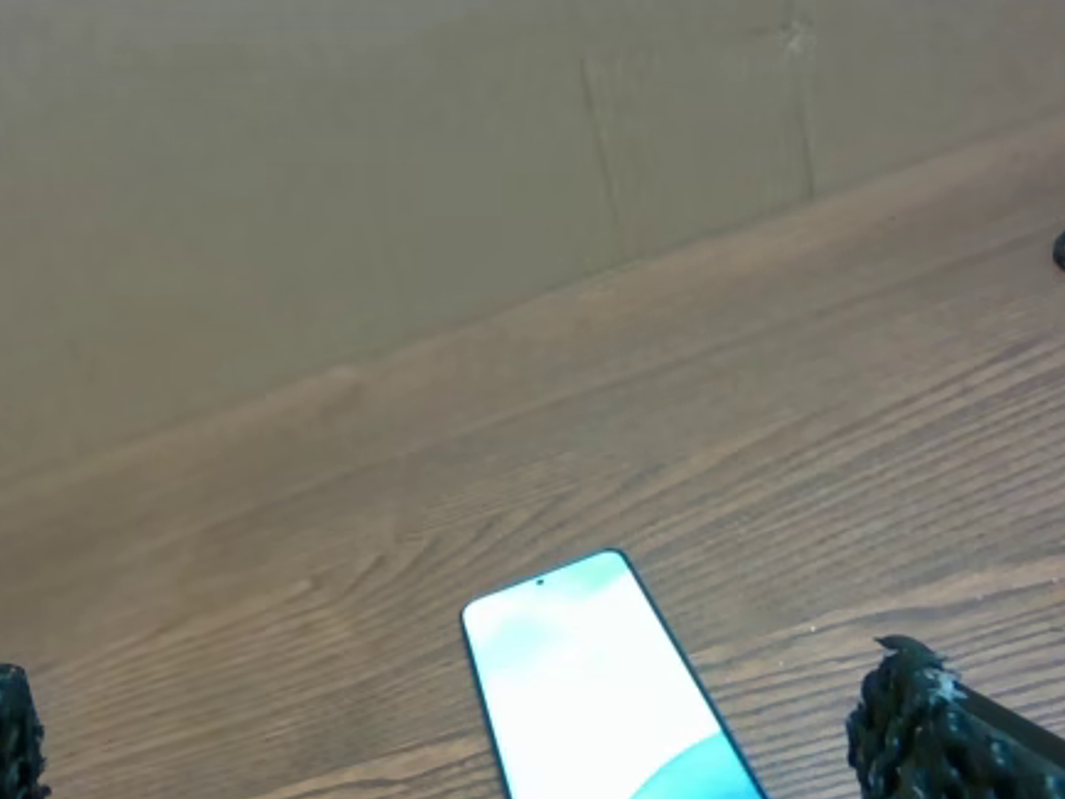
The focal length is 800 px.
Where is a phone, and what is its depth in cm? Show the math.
Pixel: (633, 790)
Opposite edges: (505, 779), (710, 703)
Apparent span = √((710 − 505)² + (779 − 703)²) = 219 px
Real span ≈ 7.3 cm
Depth = focal length × real span ÷ apparent span = 800 × 7.3 ÷ 219 = 26.7 cm
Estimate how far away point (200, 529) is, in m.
0.491
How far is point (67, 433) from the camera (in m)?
0.646
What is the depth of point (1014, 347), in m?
0.378
